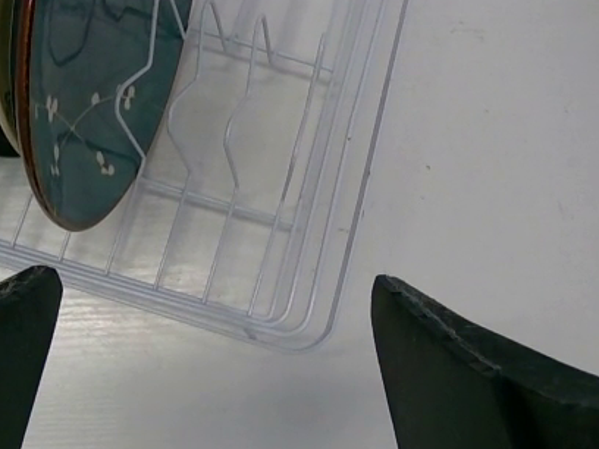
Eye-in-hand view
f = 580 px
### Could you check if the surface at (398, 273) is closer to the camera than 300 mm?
Nope.

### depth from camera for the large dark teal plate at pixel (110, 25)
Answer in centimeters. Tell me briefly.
The large dark teal plate at pixel (110, 25) is at a depth of 25.1 cm.

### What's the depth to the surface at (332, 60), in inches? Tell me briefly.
The estimated depth of the surface at (332, 60) from the camera is 16.4 in.

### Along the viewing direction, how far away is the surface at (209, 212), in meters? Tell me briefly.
The surface at (209, 212) lies at roughly 0.378 m from the camera.

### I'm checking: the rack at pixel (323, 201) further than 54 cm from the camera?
Nope.

